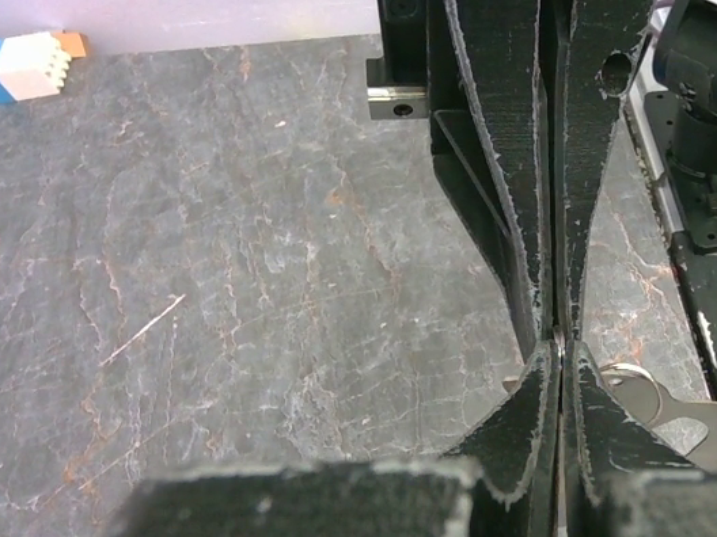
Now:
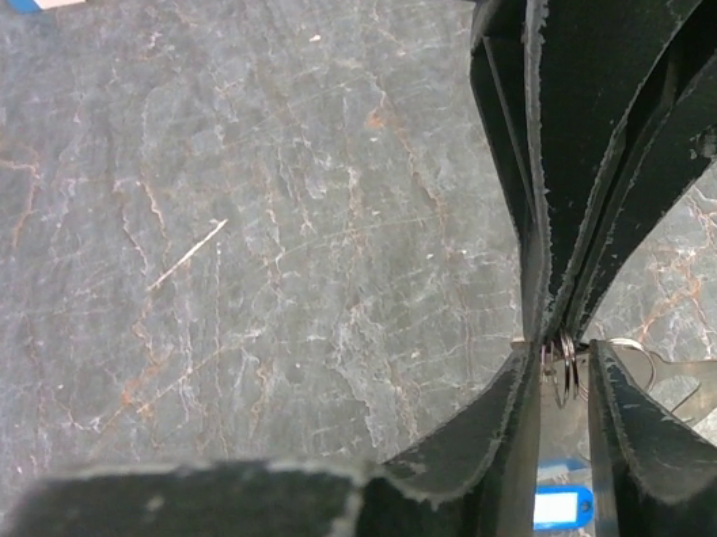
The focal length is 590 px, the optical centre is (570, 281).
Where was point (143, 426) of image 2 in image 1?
[84, 503]
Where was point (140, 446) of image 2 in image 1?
[79, 524]
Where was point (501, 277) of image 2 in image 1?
[451, 343]
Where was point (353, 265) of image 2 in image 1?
[308, 335]
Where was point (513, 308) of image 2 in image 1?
[463, 371]
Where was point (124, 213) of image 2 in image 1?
[81, 291]
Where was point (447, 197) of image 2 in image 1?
[401, 268]
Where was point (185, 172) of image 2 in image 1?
[146, 250]
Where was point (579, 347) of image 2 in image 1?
moved
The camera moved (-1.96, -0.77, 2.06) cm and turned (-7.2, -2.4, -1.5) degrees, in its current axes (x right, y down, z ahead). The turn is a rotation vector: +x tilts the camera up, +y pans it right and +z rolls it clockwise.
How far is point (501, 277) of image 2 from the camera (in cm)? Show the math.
Match in image 1: (451, 343)
Lens distortion: small
With the camera's turn undone = (451, 343) rotated by (7.2, 2.4, 1.5) degrees = (476, 266)
Disparity in x = 476 - 501 = -25 px
Pixels from centre = 476 - 570 = -94 px
Depth = (focal length * move right - pixels from centre * move ahead) / disparity = (590 * (-1.96) - (-94) * 2.06) / (-25) = (-1156.4 - (-193.64)) / (-25) = -962.76 / (-25) = 38.5 cm
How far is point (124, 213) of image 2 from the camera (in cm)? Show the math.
Match in image 1: (81, 291)
Lens distortion: small
With the camera's turn undone = (81, 291) rotated by (7.2, 2.4, 1.5) degrees = (119, 205)
Disparity in y = 205 - 213 = -8 px, too small to triangulate
Depth: about 43.0 cm
